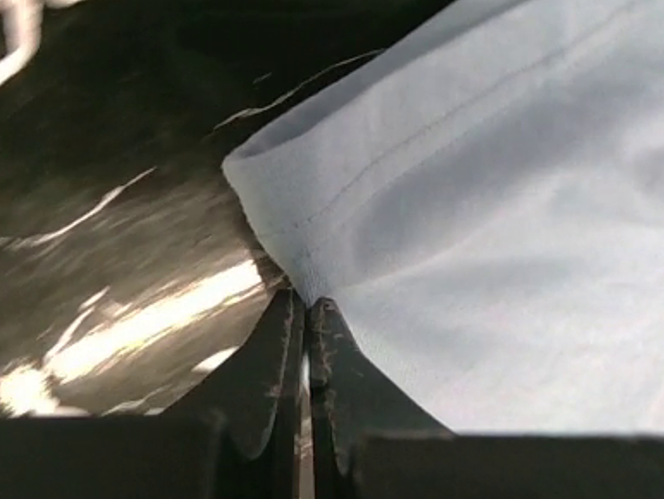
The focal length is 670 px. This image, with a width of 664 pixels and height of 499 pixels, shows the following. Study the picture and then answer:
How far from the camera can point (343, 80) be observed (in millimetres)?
180

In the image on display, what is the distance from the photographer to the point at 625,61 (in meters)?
0.21

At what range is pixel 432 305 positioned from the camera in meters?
0.23

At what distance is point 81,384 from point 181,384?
0.100ft

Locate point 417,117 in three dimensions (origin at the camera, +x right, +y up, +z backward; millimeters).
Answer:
(25, 39, -196)

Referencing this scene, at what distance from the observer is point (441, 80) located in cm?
19.1

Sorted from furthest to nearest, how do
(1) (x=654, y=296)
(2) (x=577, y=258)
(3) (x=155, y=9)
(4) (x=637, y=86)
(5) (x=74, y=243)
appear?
(1) (x=654, y=296), (2) (x=577, y=258), (4) (x=637, y=86), (5) (x=74, y=243), (3) (x=155, y=9)

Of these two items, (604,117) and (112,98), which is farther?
(604,117)

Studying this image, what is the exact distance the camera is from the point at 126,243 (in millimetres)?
183

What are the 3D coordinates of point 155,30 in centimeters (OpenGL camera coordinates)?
(-4.2, 5.2, -15.7)

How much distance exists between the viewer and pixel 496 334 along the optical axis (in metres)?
0.25

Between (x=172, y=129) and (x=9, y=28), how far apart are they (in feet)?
0.14

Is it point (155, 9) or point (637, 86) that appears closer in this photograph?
point (155, 9)

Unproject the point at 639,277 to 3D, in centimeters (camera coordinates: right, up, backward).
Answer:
(11.7, -1.1, -25.7)

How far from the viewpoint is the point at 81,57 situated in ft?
0.51

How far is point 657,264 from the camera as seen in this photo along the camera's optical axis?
25.6cm

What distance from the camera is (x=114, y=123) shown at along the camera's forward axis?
16.5 centimetres

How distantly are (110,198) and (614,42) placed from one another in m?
0.16

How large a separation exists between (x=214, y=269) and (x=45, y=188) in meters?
0.05

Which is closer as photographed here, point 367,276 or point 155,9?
point 155,9

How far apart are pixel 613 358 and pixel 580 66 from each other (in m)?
0.13

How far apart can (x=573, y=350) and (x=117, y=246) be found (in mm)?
179

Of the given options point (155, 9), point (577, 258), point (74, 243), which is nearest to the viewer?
point (155, 9)
